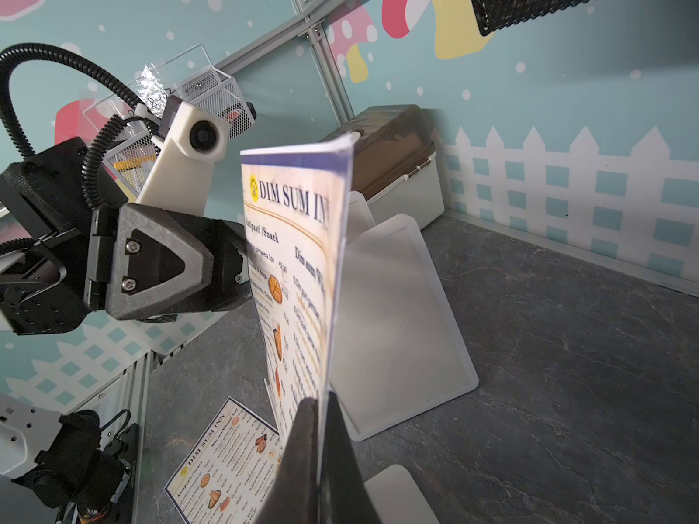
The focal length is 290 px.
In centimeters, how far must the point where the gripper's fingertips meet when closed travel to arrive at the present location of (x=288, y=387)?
3.6

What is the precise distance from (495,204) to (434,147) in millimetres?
148

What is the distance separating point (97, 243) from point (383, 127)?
0.450m

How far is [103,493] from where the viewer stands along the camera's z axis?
1.322 ft

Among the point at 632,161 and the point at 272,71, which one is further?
the point at 272,71

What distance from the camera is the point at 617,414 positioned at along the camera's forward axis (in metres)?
0.319

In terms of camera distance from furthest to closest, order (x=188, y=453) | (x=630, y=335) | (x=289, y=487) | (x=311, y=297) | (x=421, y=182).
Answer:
(x=421, y=182) → (x=188, y=453) → (x=630, y=335) → (x=311, y=297) → (x=289, y=487)

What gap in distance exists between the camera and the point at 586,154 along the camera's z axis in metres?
0.409

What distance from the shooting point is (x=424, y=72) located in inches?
20.62

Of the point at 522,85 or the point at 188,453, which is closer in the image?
the point at 522,85

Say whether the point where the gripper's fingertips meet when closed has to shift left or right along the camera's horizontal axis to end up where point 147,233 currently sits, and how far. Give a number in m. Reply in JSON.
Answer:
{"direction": "left", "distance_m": 0.108}

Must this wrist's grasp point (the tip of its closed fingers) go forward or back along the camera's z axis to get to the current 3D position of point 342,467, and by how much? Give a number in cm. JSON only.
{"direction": "back", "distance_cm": 2.8}

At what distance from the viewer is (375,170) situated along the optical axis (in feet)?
1.727

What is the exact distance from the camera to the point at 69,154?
19.2 cm

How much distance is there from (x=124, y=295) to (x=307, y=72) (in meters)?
0.683

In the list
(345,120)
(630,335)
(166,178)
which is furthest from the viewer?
(345,120)

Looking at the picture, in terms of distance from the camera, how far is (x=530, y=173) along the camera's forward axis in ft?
1.581

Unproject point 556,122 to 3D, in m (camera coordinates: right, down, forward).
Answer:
(0.267, -0.170, 0.413)

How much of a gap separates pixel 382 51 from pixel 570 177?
38.1cm

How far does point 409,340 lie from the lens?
0.342m

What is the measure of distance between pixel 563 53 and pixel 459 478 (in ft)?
1.488

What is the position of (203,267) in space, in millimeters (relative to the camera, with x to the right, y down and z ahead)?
(-76, 3, 145)

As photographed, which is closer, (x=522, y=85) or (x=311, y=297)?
(x=311, y=297)

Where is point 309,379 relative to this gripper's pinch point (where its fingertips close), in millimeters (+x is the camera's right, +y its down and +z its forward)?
(-3, -12, 2)

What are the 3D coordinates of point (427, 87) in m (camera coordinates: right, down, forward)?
(0.135, -0.291, 0.536)

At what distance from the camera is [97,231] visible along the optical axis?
0.172m

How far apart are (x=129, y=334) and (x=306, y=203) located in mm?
805
